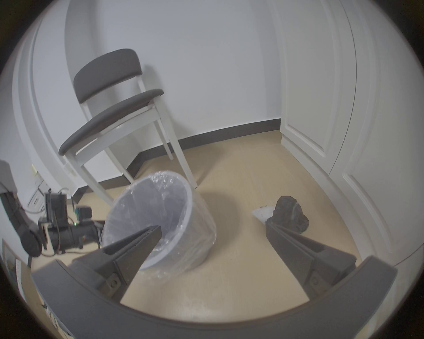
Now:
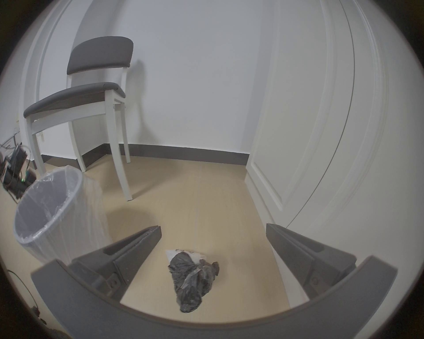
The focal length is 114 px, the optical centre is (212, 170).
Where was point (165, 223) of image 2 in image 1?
[237, 194]
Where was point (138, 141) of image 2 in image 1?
[176, 137]
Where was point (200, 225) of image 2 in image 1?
[264, 186]
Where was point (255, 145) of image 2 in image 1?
[285, 109]
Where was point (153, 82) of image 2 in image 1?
[169, 80]
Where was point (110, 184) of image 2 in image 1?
hidden
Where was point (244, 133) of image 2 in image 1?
[267, 101]
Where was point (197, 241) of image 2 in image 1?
[268, 198]
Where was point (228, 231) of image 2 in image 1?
[287, 185]
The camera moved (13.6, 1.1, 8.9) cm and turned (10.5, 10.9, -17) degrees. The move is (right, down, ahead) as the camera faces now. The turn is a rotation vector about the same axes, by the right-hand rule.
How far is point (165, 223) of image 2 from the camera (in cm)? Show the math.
Match in image 1: (237, 194)
Lens distortion: too large to triangulate
Depth ≈ 36.4 cm
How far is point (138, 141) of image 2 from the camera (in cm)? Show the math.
Match in image 1: (176, 137)
Lens distortion: too large to triangulate
Depth ≈ 71.2 cm
